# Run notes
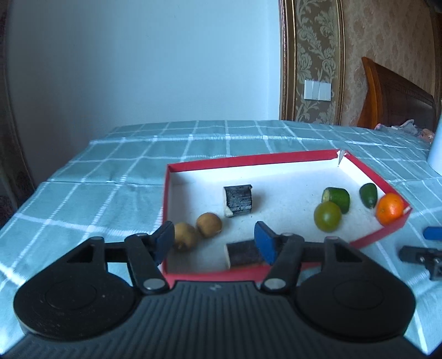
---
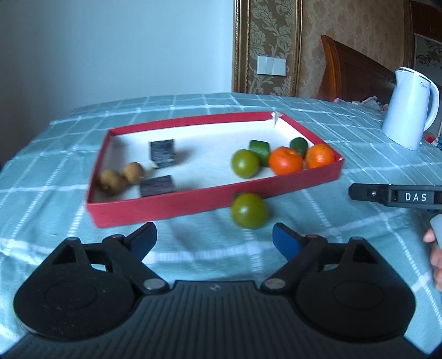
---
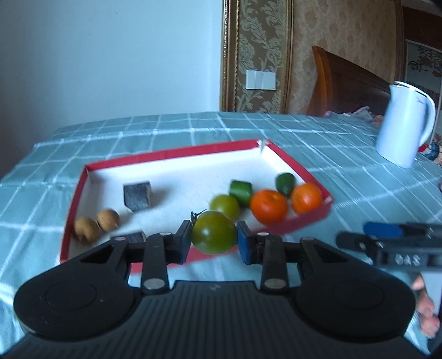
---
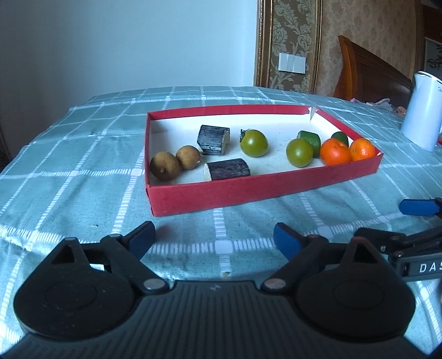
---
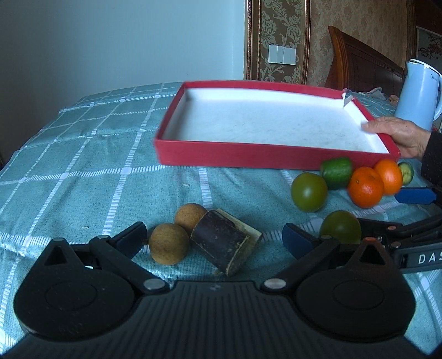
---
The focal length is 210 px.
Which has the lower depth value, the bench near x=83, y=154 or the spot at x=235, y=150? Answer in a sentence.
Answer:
The spot at x=235, y=150 is the nearer one.
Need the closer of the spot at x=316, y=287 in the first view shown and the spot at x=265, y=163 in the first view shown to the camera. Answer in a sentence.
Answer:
The spot at x=316, y=287 in the first view shown is nearer the lens.
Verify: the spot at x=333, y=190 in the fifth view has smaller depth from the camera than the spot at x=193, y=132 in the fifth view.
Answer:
yes
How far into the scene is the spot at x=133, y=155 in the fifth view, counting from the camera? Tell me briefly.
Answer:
Roughly 24.0 centimetres from the viewpoint.
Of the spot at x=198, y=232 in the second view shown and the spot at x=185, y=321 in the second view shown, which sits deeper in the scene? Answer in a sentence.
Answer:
My answer is the spot at x=198, y=232 in the second view shown.
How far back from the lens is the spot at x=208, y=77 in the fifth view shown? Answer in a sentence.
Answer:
It's 82.3 centimetres away.
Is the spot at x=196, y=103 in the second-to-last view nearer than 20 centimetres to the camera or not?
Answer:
no
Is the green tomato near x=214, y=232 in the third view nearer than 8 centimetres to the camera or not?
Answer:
no
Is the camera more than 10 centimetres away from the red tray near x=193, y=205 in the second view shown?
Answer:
yes
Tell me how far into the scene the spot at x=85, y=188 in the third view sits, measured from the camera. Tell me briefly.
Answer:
Depth: 24.8 centimetres.
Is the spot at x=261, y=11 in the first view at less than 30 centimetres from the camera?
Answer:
no
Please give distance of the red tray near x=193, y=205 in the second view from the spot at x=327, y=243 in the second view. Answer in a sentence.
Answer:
That's roughly 12.5 centimetres.
